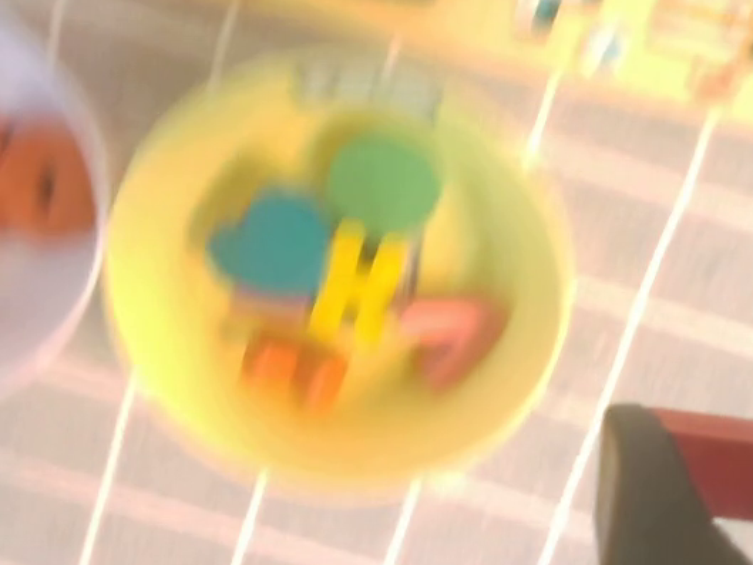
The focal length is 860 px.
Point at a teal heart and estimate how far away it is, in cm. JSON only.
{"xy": [274, 252], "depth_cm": 24.5}
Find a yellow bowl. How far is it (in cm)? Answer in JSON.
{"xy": [494, 239], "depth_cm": 26.2}
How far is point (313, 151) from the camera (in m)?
0.26
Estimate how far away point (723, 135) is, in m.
0.26
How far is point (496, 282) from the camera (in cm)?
26.6
